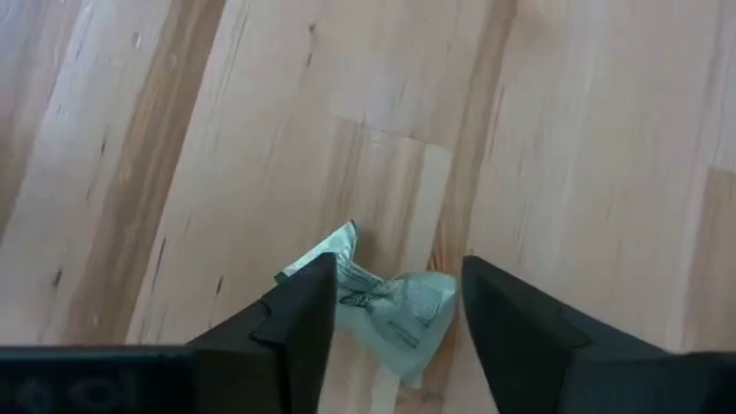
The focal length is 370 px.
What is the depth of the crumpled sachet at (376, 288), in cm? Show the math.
Real size ≈ 5.2 cm
Edge pixels: (318, 243), (442, 340)
Size in pixels = √((442 - 318)² + (340 - 243)²) = 157 px
Depth = focal length × real size / size in pixels = 370 × 5.2 / 157 = 12.3 cm
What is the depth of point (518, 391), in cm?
7.4
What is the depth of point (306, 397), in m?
0.076
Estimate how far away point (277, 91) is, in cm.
13.1
